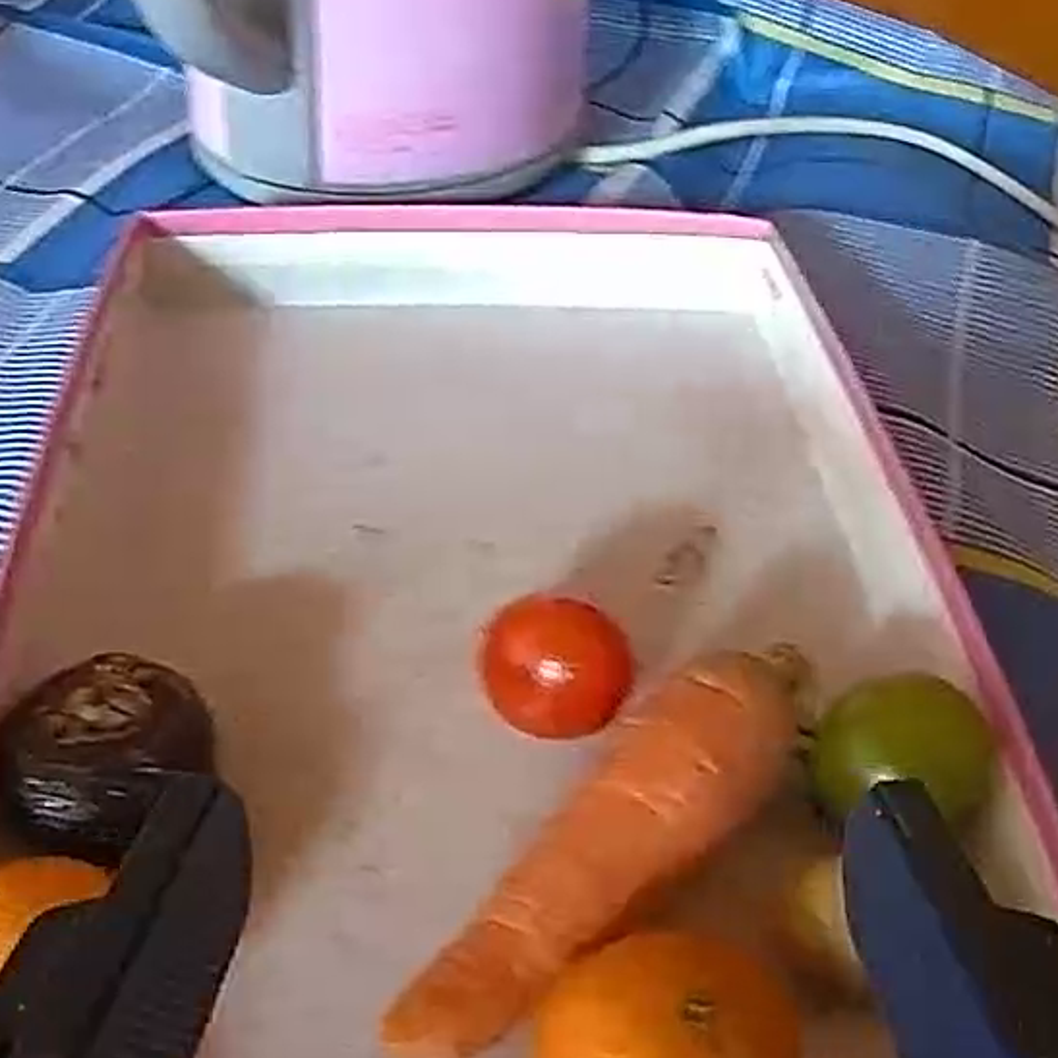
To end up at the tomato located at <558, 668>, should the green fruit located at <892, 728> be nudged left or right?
left
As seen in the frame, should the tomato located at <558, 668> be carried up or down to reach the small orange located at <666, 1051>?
down
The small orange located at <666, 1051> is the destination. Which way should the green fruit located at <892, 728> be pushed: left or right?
left
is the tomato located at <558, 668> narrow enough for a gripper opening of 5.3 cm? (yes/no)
Yes
